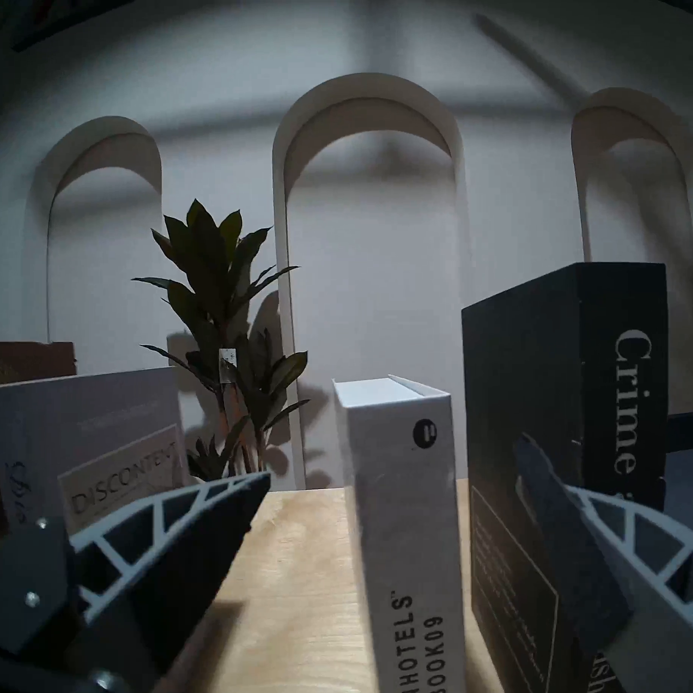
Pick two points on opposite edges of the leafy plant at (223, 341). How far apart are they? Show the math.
Physical size ≈ 92.3 cm
Opposite edges: (208, 212), (237, 461)
Apparent size = √((237 - 208)² + (461 - 212)²) = 251 px
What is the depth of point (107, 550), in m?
0.061
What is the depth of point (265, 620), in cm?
31.7
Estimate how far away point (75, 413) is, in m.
0.174
